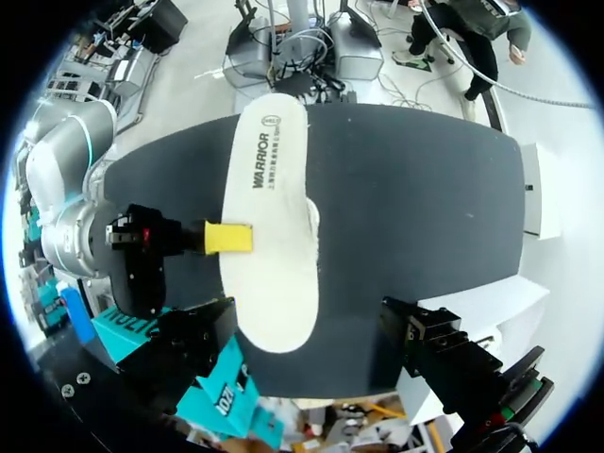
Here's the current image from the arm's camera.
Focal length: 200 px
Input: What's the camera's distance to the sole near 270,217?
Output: around 162 mm
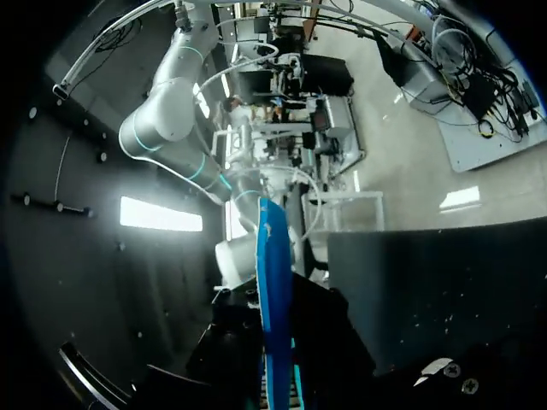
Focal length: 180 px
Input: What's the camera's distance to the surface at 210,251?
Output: around 5089 mm
